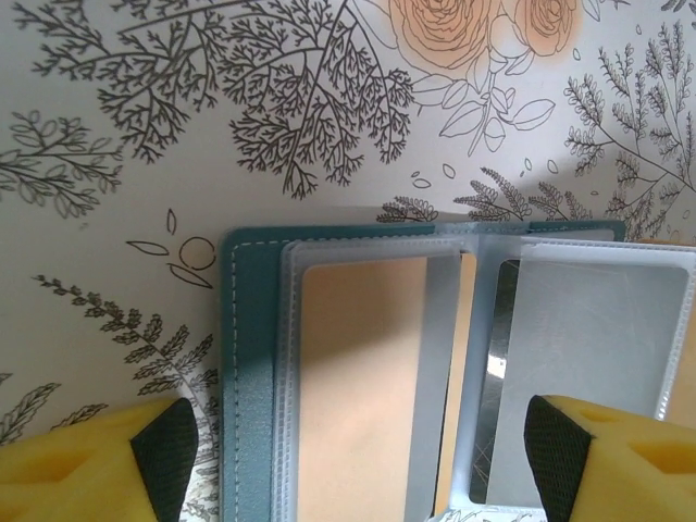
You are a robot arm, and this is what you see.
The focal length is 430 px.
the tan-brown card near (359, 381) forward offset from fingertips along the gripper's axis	1.4 centimetres
